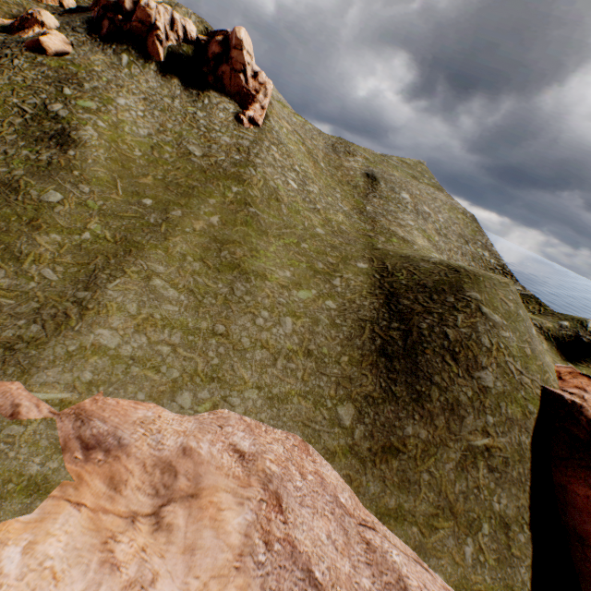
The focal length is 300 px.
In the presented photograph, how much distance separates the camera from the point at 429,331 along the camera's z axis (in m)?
23.0

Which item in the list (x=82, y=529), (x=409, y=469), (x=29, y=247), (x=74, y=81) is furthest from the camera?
(x=74, y=81)

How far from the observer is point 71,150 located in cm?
2556

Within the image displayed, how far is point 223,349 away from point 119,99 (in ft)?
104

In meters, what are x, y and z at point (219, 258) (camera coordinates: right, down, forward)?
(-6.26, -3.08, 24.30)

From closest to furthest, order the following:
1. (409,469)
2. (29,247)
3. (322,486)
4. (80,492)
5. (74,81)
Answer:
(80,492) → (322,486) → (409,469) → (29,247) → (74,81)

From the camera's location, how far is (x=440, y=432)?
766 inches

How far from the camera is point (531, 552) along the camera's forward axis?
17938mm

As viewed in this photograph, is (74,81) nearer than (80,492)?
No

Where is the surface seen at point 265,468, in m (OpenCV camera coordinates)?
(-1.51, 8.70, 14.84)

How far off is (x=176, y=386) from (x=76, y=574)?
26.5 ft

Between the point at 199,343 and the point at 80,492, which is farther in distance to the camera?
the point at 199,343

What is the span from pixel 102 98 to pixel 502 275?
60.0m

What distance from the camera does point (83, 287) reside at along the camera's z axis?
1875 cm

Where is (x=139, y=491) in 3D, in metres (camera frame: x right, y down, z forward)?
(-7.01, 8.85, 13.32)

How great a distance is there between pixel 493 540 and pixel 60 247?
33.2 metres

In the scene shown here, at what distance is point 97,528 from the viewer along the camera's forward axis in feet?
39.1

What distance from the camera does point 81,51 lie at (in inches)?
1346

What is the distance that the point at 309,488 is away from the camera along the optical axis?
15266 millimetres

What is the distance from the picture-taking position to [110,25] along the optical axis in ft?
119

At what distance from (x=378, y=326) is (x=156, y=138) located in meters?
30.3

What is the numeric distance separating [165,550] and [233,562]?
277cm
